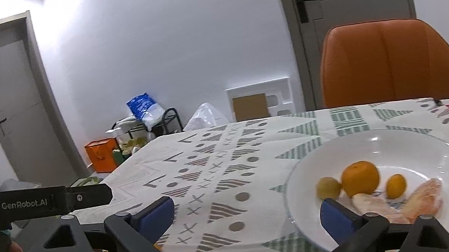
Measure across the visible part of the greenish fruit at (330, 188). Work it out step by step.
True size ≈ 2.8 cm
Endpoints: (315, 188), (341, 188)
Apparent size = 341 - 315 = 26 px
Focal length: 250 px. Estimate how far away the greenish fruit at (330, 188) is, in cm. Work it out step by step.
Depth = focal length * true size / apparent size = 250 * 2.8 / 26 = 26.9 cm
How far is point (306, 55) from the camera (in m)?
1.570
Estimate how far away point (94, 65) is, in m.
1.984
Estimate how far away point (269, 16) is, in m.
1.511
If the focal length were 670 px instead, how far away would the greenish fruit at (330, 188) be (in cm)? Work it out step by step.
Depth = focal length * true size / apparent size = 670 * 2.8 / 26 = 72.2 cm
